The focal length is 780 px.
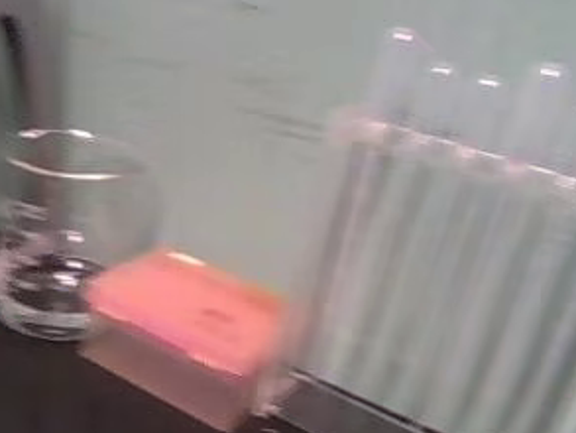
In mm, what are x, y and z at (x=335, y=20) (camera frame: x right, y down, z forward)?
(25, -110, 456)

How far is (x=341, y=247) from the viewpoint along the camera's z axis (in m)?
0.483

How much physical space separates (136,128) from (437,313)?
0.232 meters

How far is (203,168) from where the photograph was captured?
1.698 ft

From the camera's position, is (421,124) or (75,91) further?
(75,91)

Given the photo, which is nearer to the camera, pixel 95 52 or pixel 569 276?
pixel 569 276

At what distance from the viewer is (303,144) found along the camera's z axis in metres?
0.484

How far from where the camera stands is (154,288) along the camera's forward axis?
473 millimetres

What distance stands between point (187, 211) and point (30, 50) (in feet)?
0.486

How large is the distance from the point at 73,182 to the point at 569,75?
26.6cm

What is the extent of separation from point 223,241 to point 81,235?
0.338ft

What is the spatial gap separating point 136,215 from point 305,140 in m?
0.142

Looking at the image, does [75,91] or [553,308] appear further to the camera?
[75,91]

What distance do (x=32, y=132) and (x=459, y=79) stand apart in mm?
270

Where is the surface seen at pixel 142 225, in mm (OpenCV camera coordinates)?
(-105, 6, 549)

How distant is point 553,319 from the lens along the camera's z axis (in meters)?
0.443

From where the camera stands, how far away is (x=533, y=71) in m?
0.421

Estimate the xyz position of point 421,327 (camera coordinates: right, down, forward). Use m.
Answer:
(0.078, 0.067, 0.477)

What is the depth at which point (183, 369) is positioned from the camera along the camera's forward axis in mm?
442

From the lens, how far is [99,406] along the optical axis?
1.424 feet

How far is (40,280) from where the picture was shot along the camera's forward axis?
46.7 cm
